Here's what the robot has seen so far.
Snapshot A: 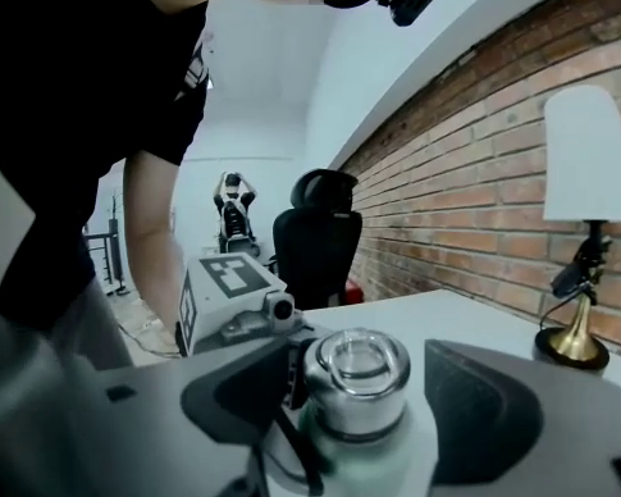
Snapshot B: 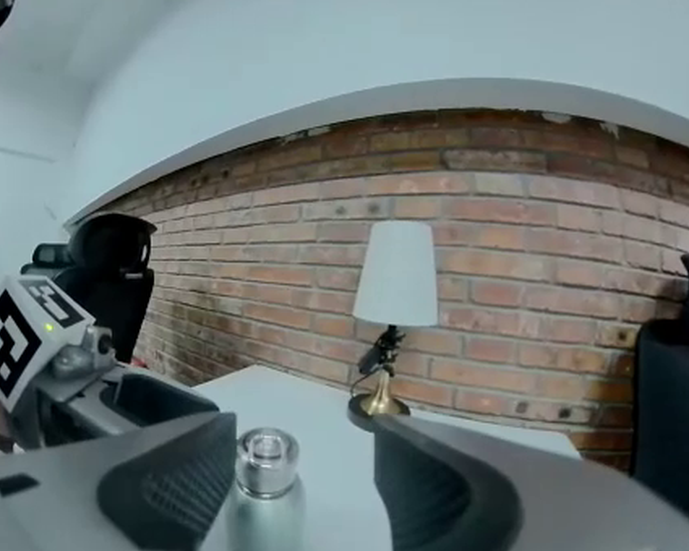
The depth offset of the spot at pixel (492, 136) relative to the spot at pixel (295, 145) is -0.171 m.
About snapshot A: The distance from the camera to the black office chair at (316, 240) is 0.726 m.
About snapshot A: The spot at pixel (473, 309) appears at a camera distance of 0.339 m.
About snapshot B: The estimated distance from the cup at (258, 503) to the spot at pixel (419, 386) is 0.455 m.
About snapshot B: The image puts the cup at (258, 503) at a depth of 0.136 m.
